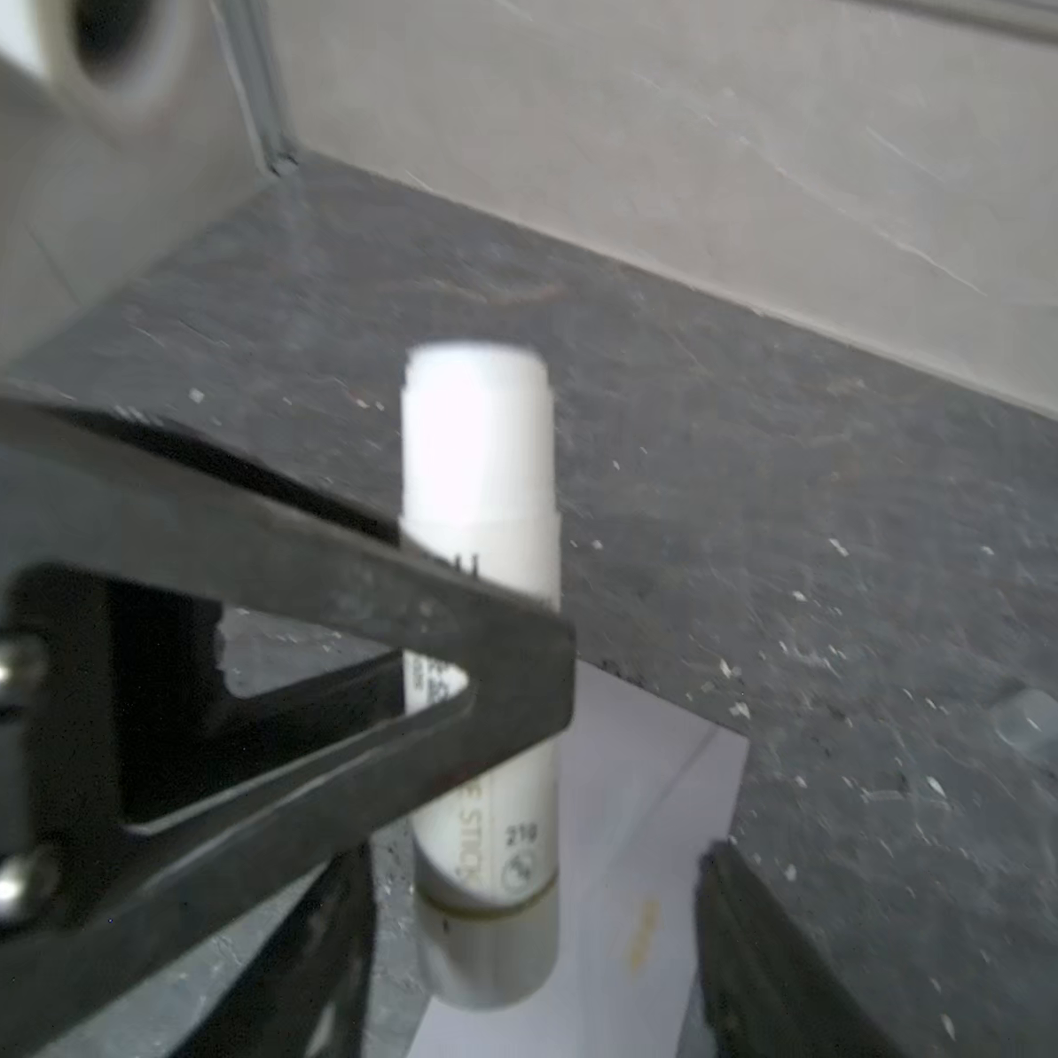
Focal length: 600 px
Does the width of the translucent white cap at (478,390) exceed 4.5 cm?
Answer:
no
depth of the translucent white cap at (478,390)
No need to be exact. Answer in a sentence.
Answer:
The camera is 8 cm from the translucent white cap at (478,390).
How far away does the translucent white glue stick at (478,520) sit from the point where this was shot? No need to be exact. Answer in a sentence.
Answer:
I'd estimate 8 cm.
